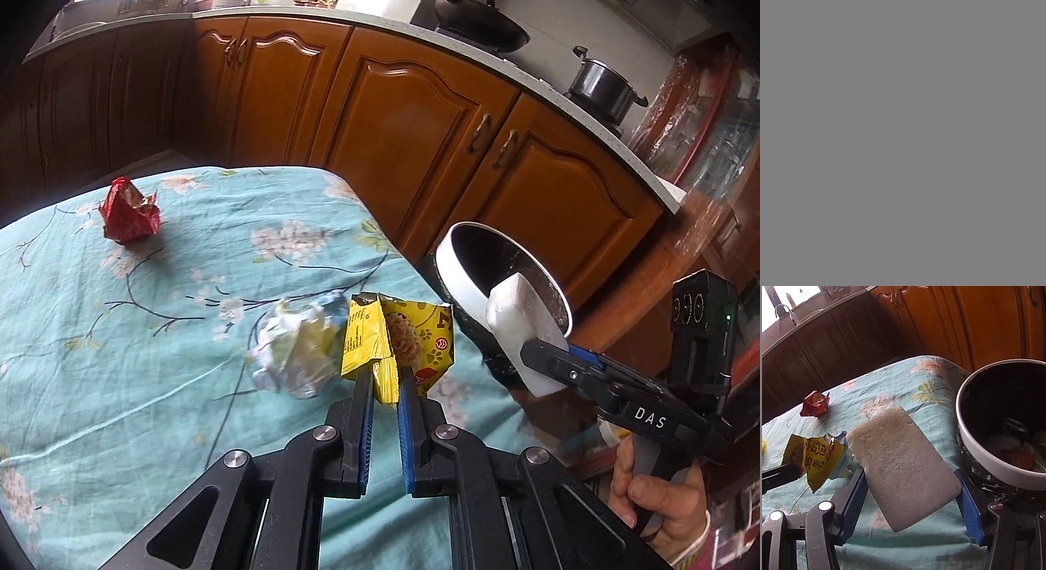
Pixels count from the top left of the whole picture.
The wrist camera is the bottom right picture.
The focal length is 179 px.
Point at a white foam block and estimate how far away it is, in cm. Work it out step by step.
Location: (902, 466)
Opposite edges: (868, 484), (933, 447)
Size in pixels = √((933 - 868)² + (484 - 447)²) = 75 px
Actual size ≈ 4.8 cm
Depth = focal length · actual size / size in pixels = 179 · 4.8 / 75 = 11.5 cm
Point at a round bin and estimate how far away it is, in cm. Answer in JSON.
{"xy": [966, 435], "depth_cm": 17.3}
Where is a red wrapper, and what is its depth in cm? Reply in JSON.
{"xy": [816, 404], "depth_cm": 37.1}
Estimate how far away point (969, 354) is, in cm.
78.9
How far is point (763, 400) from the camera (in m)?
1.197
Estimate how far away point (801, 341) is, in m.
1.157
